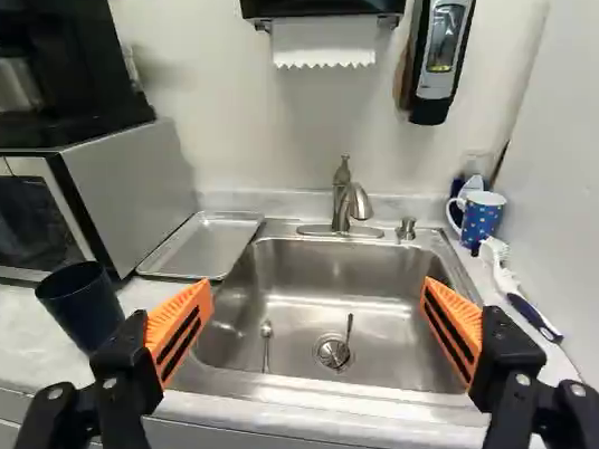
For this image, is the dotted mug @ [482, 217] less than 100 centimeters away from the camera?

Yes.

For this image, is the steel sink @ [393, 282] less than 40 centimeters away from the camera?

No.

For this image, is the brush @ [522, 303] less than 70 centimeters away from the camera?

Yes.

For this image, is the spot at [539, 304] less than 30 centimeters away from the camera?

No.

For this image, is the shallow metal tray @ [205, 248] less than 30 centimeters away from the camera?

No.

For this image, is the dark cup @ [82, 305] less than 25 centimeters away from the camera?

No.

